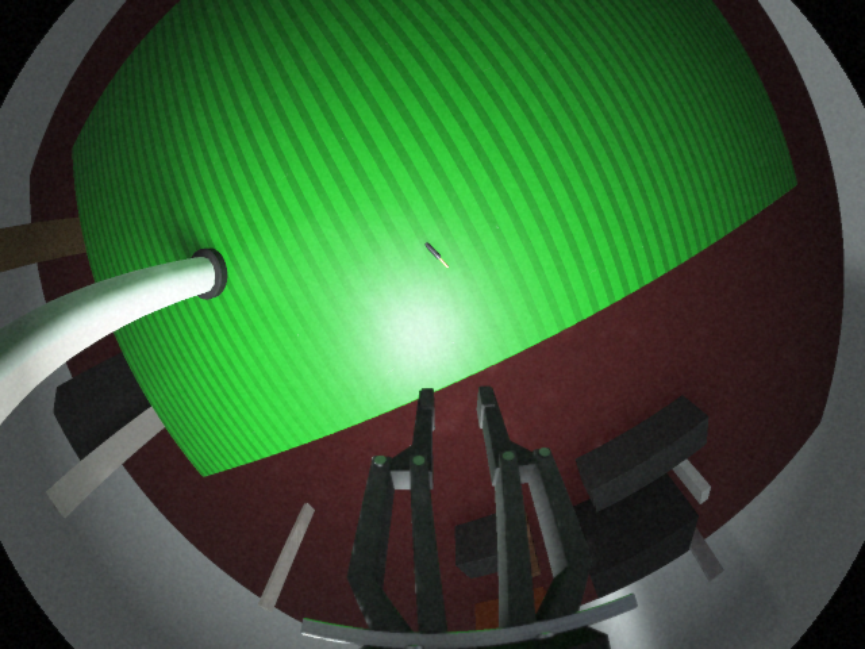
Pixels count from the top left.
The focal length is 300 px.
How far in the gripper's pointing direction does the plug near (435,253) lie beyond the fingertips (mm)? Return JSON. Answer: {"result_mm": 282}
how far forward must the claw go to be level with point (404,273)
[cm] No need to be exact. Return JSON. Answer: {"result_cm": 29}
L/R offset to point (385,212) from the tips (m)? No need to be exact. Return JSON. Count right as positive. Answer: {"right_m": -0.08}
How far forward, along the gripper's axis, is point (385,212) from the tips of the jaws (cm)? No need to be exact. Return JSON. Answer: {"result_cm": 30}
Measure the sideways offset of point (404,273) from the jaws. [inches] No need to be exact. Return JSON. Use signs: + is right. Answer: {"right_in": -2}
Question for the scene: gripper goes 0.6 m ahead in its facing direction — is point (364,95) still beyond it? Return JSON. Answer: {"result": false}
